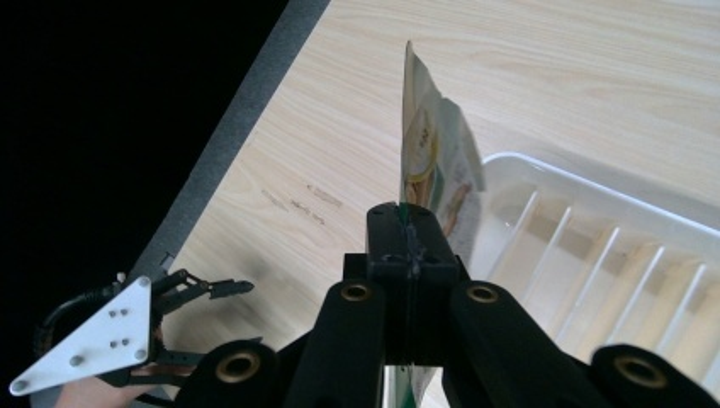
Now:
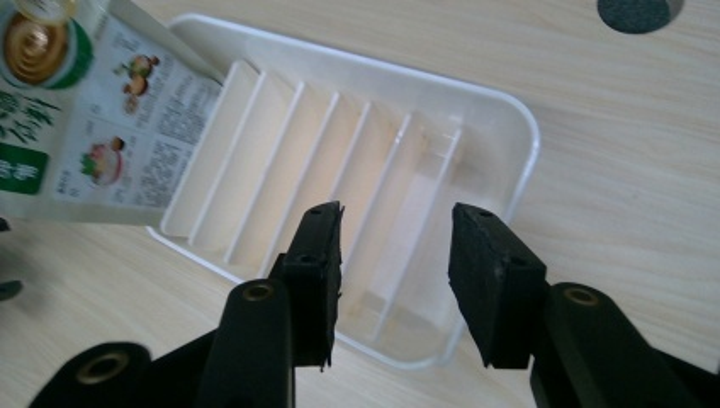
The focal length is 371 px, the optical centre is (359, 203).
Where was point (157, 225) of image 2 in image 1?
hidden
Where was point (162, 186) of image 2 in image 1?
hidden
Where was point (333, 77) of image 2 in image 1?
[664, 234]
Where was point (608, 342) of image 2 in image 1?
on the gripper
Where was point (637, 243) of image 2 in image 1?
out of view
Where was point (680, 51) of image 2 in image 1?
out of view
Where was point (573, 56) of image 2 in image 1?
out of view
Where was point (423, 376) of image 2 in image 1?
out of view
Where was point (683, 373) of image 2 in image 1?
on the gripper
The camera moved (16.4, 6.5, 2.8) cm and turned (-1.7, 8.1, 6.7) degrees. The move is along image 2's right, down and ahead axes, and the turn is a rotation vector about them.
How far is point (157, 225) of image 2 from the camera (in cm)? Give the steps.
Same point in image 1: hidden, so can't triangulate
Depth by eye: about 24.9 cm
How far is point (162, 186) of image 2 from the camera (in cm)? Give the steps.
Same point in image 1: hidden, so can't triangulate
Depth by eye: about 24.2 cm
